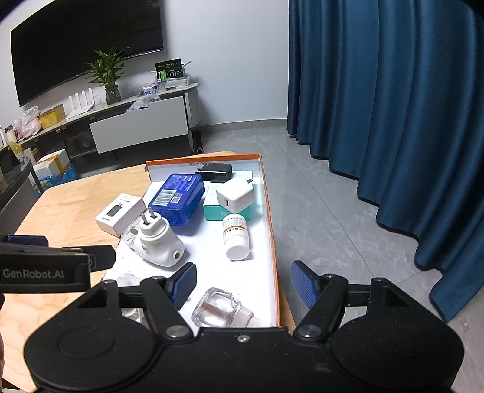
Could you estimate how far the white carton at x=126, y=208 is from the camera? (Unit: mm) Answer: 330
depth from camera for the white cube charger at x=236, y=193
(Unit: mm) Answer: 295
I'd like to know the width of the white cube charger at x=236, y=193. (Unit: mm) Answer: 52
